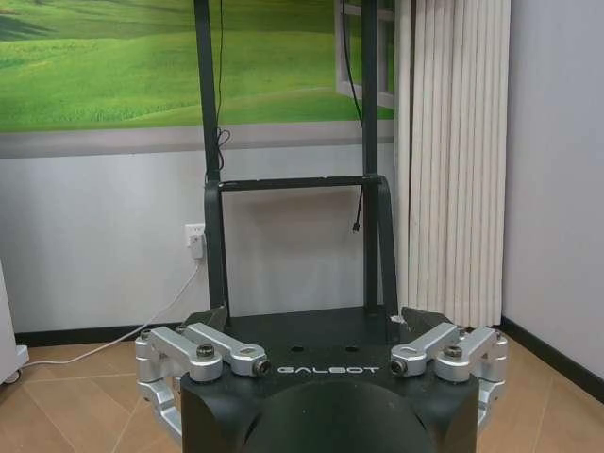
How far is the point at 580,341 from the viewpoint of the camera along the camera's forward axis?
1028mm

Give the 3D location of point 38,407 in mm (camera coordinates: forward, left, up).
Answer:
(1014, 719, -494)

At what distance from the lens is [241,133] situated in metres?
1.288

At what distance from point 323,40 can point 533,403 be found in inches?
49.71

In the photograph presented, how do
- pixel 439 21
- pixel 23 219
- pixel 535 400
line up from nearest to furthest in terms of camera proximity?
pixel 535 400 → pixel 439 21 → pixel 23 219

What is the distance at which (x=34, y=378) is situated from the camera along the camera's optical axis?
3.773 ft

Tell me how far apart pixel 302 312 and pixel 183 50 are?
1.002 meters

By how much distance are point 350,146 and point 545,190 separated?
0.629 meters

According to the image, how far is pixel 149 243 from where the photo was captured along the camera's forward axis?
1328 millimetres

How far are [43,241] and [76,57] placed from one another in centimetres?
63.9

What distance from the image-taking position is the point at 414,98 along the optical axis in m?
1.173

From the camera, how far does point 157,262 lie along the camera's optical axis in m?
1.343

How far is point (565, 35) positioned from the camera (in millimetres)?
1007

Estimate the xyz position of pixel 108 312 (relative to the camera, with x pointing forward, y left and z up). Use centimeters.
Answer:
(136.2, 70.5, -31.2)

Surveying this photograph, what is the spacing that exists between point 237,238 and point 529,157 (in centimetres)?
101.1

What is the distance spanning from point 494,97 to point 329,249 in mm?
750

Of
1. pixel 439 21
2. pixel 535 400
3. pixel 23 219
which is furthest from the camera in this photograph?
pixel 23 219

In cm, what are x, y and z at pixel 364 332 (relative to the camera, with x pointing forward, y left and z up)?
(119.6, -21.7, -33.6)

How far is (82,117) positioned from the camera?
1231mm

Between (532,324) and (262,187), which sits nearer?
(262,187)

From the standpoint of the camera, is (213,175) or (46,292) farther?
(46,292)

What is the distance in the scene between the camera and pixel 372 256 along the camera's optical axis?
1286mm

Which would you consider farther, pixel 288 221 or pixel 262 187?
pixel 288 221
